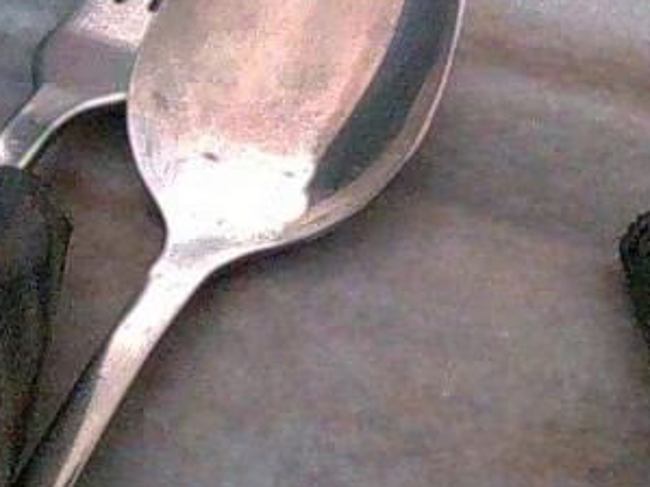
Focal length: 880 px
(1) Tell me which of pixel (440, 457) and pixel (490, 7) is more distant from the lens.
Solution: pixel (490, 7)
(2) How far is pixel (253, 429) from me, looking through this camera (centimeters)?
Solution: approx. 9.7 cm
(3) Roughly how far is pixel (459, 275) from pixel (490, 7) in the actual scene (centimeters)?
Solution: approx. 4.7 cm
